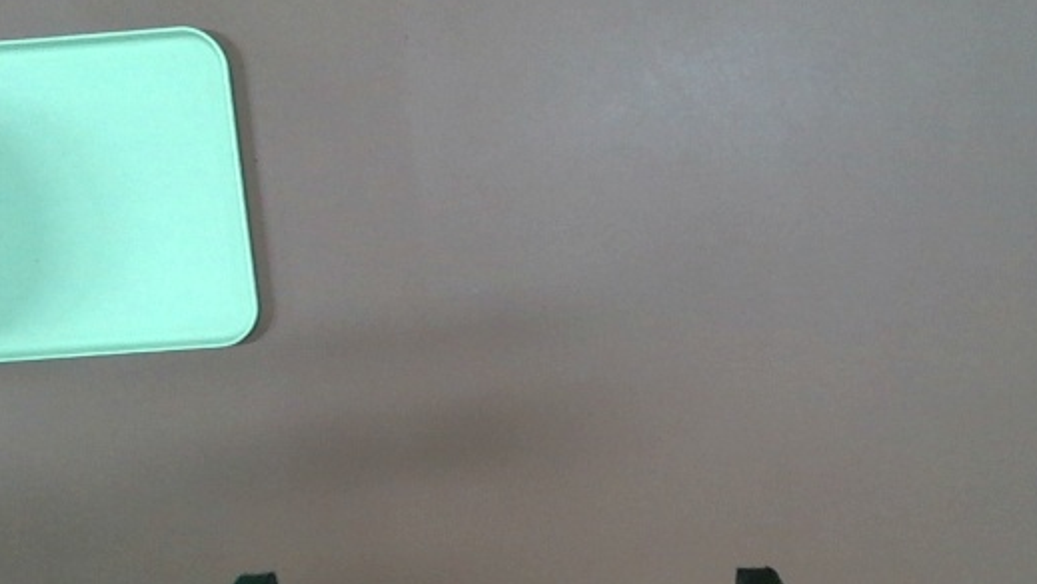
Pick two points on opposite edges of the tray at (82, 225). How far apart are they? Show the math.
Physical size ~ 26.7 cm
Edge pixels: (66, 37), (88, 355)
Size in the image = sqrt((88 - 66)**2 + (355 - 37)**2) = 319 px
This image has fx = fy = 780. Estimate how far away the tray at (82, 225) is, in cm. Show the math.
Distance = focal length * physical size / size in the image = 780 * 26.7 / 319 = 65.3 cm
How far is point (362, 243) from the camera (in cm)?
65.7
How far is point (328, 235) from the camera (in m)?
0.66
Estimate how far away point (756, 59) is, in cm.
62.9
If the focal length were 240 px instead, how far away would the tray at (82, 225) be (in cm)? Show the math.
Distance = focal length * physical size / size in the image = 240 * 26.7 / 319 = 20.1 cm
